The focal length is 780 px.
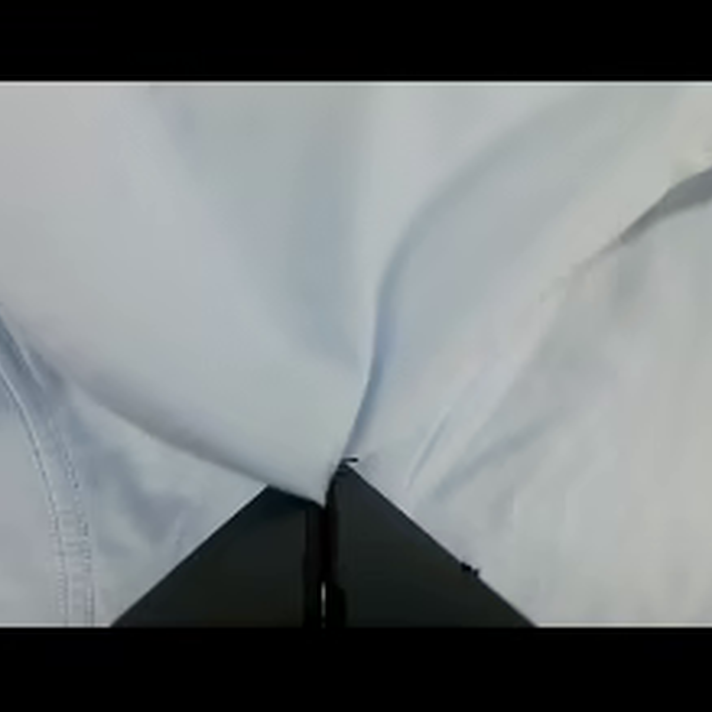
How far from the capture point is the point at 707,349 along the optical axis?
0.968ft

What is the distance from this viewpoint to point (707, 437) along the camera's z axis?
30.0 centimetres

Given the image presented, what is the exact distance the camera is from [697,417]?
297 mm

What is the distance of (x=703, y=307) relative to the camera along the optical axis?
0.291 meters

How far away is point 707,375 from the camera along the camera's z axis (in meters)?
0.297

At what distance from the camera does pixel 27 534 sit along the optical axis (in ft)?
0.691

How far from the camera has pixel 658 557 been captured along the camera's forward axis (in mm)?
296

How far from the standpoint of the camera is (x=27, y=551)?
211 mm
